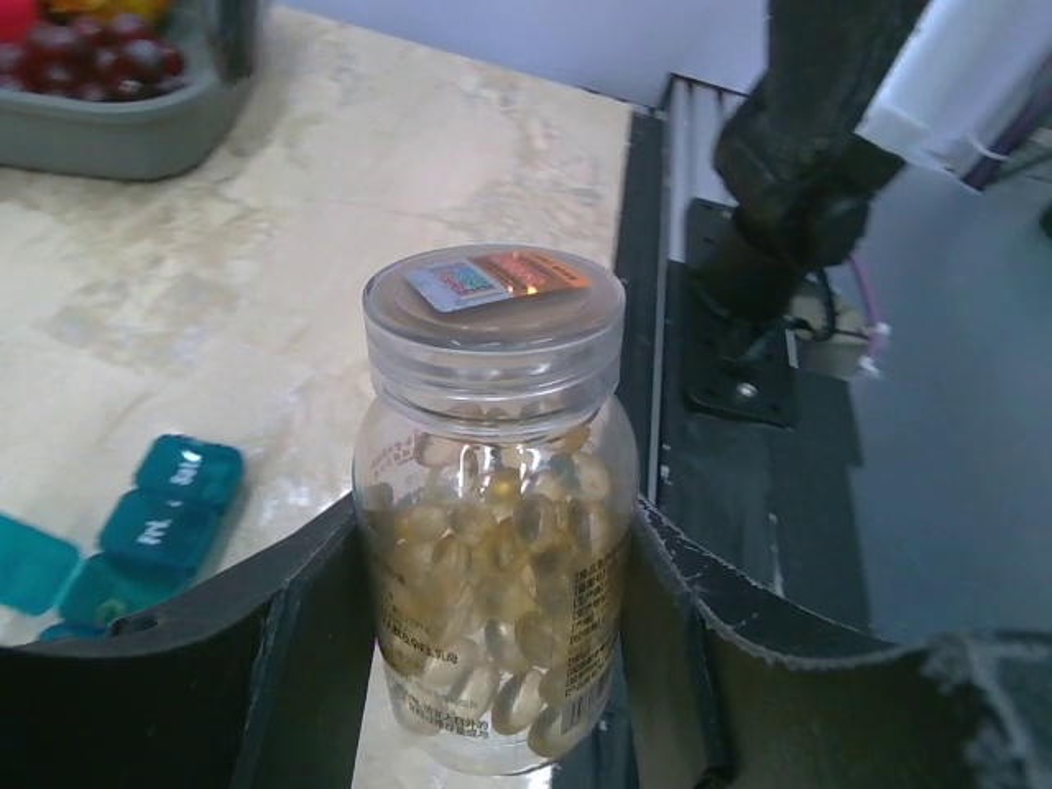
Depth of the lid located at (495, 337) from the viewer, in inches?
The lid located at (495, 337) sits 3.4 inches from the camera.

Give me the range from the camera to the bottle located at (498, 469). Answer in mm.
Relative to the camera, the bottle located at (498, 469) sits at a depth of 95 millimeters.

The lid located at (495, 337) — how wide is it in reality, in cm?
The width across the lid located at (495, 337) works out to 3.7 centimeters.

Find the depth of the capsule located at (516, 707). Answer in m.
The camera is separated from the capsule located at (516, 707) by 0.113 meters.

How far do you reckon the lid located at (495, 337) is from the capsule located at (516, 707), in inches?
As the crow flies, the lid located at (495, 337) to the capsule located at (516, 707) is 2.7 inches.

